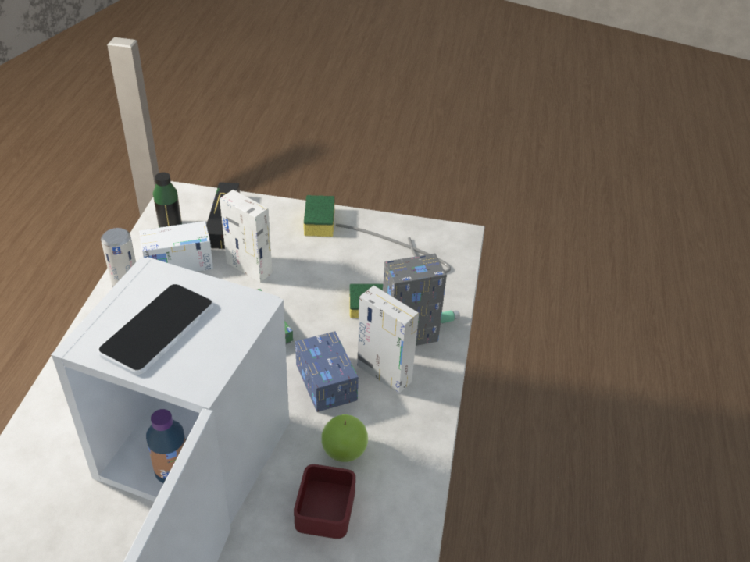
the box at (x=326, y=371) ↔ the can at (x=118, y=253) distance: 0.5 m
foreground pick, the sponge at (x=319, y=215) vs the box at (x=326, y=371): The box
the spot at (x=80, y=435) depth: 1.2 m
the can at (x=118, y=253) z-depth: 1.5 m
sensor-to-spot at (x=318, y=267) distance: 1.7 m
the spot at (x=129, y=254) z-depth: 1.5 m
